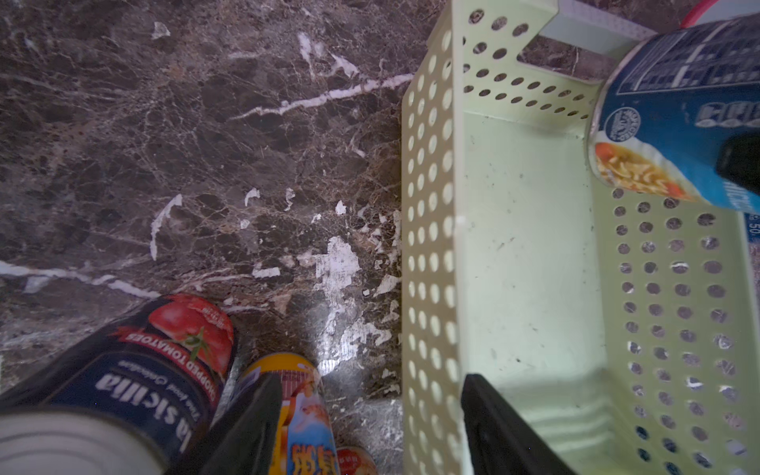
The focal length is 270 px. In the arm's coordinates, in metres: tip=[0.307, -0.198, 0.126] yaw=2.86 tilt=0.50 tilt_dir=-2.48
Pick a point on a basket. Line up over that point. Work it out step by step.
Basket: pixel (579, 291)
Where the gripper would land: (326, 297)
Offset right in the image ≈ 0.215 m
Offset up in the image ≈ -0.005 m (measured parallel to the ground, though from here the point appears above the landing spot)
Image right, in the arm's axes = (cos(yaw), sin(yaw)) = (cos(2.86), sin(2.86)) = (-0.961, 0.278)
Image up, in the arm's axes = (-sin(yaw), cos(yaw)) = (-0.278, -0.961)
Move = offset right × image right + offset up × image up = 0.215 × (-0.961, 0.278) + (-0.005) × (-0.278, -0.961) = (-0.205, 0.065) m
Target = tip + move = (0.307, -0.198) + (-0.205, 0.065) = (0.102, -0.133) m
Length of the move = √((-0.205)² + 0.065²) = 0.215 m
Lined up before moving (within 0.02 m)? 0.215 ≥ 0.02, so no
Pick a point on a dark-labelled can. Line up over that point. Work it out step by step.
Dark-labelled can: pixel (674, 139)
Where the gripper would land: (326, 297)
Offset right in the image ≈ 0.153 m
Offset up in the image ≈ 0.091 m
Image right, in the arm's axes = (cos(yaw), sin(yaw)) = (cos(2.86), sin(2.86)) = (-0.961, 0.278)
Image up, in the arm's axes = (-sin(yaw), cos(yaw)) = (-0.278, -0.961)
Move = offset right × image right + offset up × image up = 0.153 × (-0.961, 0.278) + 0.091 × (-0.278, -0.961) = (-0.172, -0.045) m
Target = tip + move = (0.307, -0.198) + (-0.172, -0.045) = (0.135, -0.243) m
Length of the move = √((-0.172)² + (-0.045)²) = 0.178 m
Lined up before moving (within 0.02 m)? 0.178 ≥ 0.02, so no
